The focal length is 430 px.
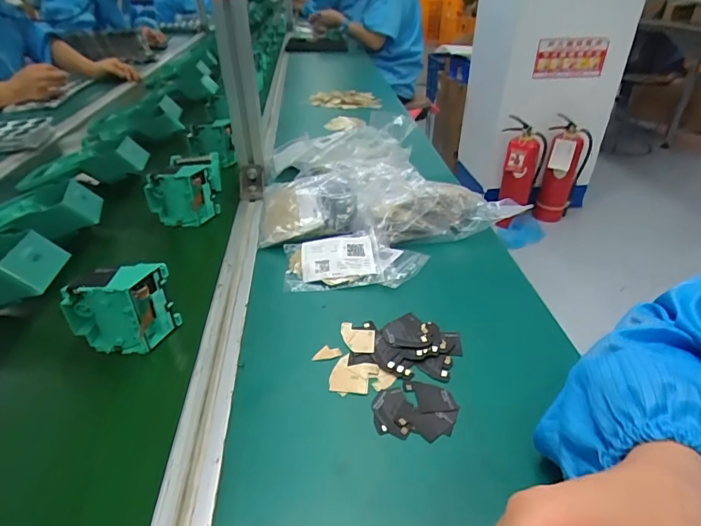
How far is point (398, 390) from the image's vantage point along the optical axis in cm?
35.3

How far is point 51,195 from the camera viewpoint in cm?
57.9

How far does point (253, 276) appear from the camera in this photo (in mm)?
484

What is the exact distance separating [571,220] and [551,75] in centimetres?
78.0

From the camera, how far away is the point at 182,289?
0.583 metres

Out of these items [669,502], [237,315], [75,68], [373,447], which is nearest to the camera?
[669,502]

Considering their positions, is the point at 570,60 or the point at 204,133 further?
the point at 570,60

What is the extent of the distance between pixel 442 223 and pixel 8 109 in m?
1.073

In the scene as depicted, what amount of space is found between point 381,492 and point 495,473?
80 millimetres

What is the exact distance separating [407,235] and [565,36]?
1591 mm

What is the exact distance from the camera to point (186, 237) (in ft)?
1.925

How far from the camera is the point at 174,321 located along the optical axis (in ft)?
1.363

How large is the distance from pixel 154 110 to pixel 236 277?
1.786ft

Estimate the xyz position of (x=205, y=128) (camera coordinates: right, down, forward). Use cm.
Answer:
(-23.5, -21.8, 70.6)

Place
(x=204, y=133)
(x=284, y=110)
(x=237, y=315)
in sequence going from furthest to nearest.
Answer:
(x=284, y=110)
(x=204, y=133)
(x=237, y=315)

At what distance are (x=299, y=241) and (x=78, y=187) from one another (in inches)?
11.79

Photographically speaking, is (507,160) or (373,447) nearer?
(373,447)

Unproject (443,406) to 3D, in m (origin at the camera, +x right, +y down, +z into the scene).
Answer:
(0.072, 0.112, 0.339)

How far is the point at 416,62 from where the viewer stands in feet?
6.960

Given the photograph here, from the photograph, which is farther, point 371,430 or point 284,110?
point 284,110

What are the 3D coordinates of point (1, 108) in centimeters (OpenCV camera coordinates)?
(-82.8, -36.8, 103.0)

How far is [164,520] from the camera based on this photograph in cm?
26.9

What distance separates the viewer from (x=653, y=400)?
220 mm
